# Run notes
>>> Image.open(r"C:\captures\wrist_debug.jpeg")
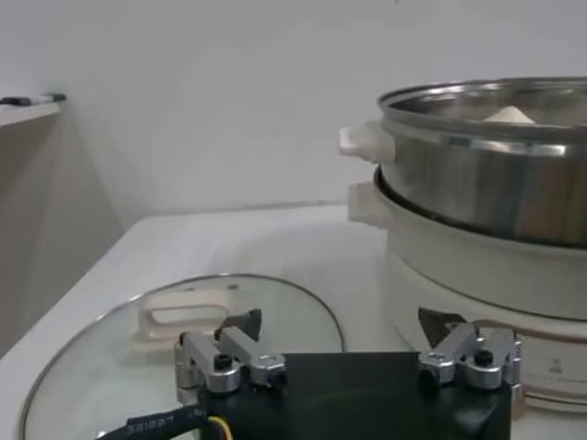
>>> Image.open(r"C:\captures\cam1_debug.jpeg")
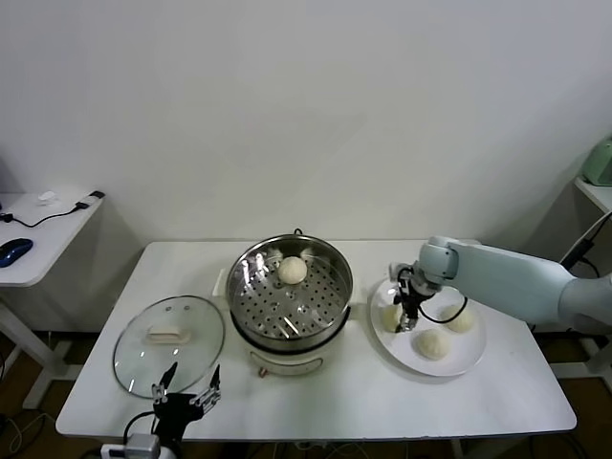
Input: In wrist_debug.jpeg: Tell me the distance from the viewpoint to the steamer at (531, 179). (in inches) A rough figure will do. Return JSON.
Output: {"answer_in": 9}
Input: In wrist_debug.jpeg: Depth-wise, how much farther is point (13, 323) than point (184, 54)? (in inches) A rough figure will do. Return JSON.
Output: {"answer_in": 9}
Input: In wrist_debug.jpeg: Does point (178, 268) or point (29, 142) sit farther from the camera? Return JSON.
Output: {"answer": "point (29, 142)"}
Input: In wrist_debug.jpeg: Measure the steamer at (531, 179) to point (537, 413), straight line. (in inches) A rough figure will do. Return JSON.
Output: {"answer_in": 7}
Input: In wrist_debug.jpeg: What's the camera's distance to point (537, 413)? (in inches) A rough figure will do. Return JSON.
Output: {"answer_in": 11}
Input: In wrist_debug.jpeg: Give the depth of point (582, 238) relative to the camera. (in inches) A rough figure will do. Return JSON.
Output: {"answer_in": 9}
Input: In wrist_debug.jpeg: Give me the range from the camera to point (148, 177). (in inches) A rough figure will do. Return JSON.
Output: {"answer_in": 29}
